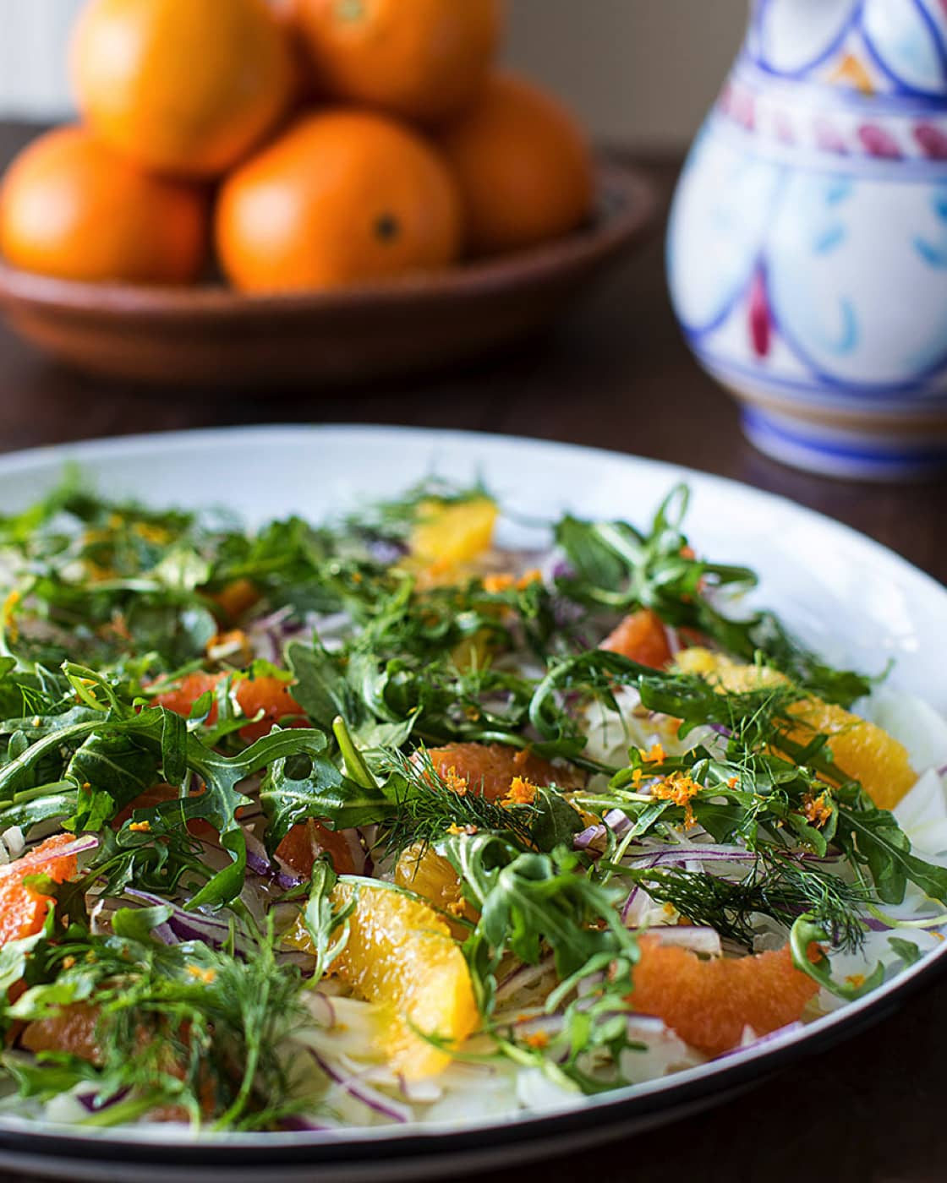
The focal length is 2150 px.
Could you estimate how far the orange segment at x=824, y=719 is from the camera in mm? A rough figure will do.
477 millimetres
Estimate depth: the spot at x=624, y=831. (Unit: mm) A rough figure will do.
444 millimetres
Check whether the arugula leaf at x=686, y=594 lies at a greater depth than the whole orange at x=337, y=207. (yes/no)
No
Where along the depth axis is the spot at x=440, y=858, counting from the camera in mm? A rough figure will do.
431 millimetres
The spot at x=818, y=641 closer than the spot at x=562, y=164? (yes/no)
Yes
